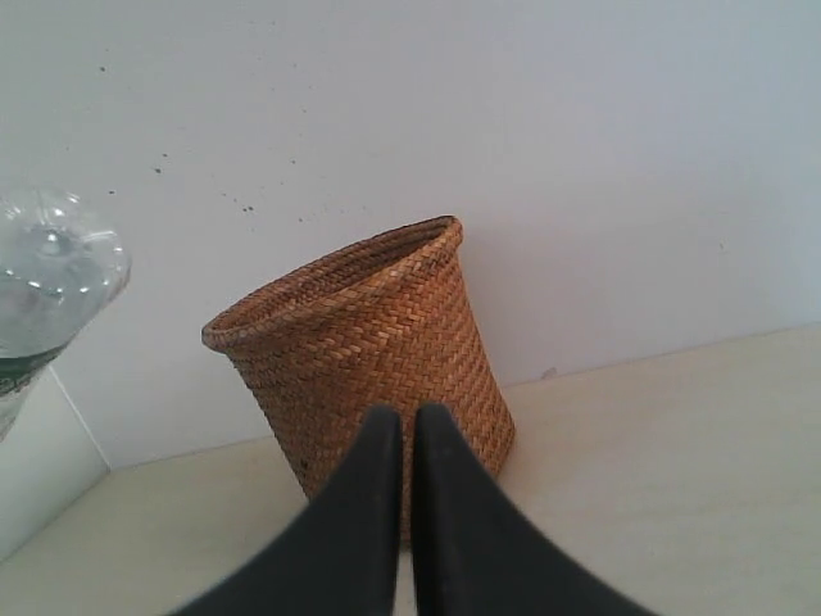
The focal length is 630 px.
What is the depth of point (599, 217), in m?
0.665
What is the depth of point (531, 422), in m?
0.685
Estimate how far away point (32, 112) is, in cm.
84.3
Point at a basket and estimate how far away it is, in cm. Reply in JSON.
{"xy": [373, 348], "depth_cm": 50.5}
